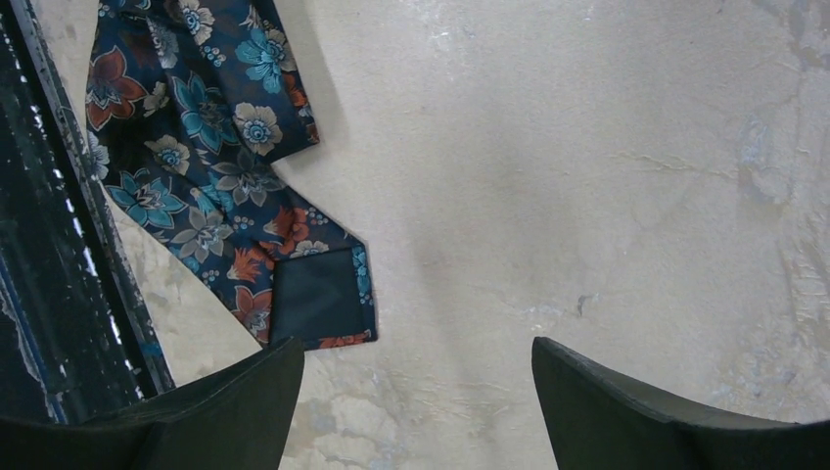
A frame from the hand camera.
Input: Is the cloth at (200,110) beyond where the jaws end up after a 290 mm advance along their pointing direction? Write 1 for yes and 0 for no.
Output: 0
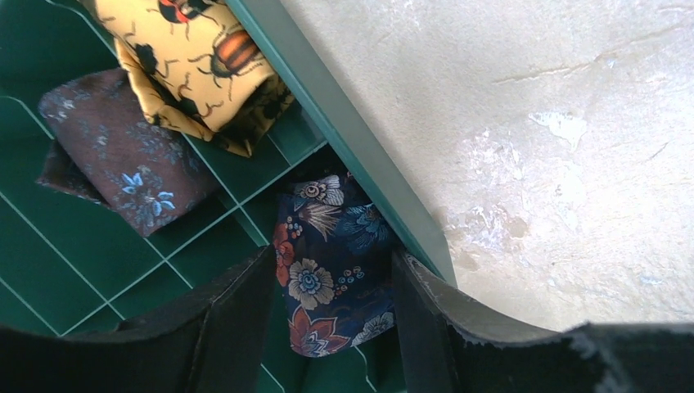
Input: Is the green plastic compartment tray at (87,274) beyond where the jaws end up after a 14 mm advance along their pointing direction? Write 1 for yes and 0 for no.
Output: 1
